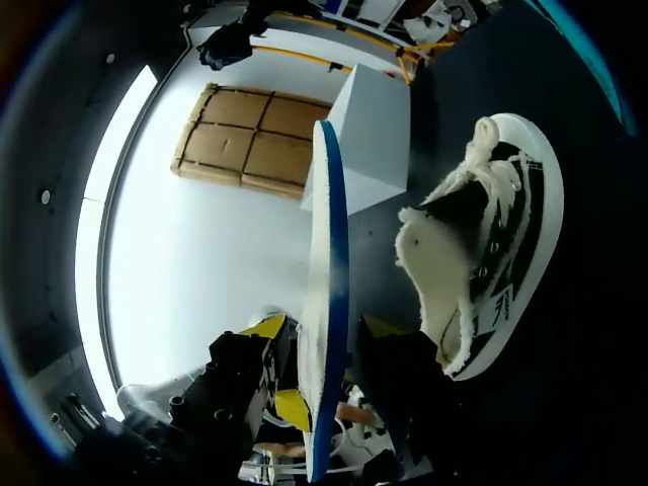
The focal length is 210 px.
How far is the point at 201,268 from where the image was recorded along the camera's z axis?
1.351 meters

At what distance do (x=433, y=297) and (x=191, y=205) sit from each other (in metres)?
1.623

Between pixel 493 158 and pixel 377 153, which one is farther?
pixel 377 153

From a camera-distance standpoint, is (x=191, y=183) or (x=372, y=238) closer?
(x=372, y=238)

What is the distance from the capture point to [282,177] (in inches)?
54.02

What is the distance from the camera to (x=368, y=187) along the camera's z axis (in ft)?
1.295

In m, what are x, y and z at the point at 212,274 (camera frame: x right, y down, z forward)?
(-0.815, 0.246, 1.369)

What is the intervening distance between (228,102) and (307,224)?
1.170 metres

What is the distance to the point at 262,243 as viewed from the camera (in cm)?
145.7

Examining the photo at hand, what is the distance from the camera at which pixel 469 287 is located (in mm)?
95

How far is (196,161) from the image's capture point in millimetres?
1251

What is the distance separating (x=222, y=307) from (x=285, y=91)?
1.778 meters

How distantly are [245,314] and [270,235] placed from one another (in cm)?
61.2

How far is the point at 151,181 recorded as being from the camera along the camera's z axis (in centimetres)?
125.2

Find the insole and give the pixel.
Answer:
(330, 254)

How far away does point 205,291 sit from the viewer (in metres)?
1.352

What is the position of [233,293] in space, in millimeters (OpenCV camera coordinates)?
(-663, 377, 1404)
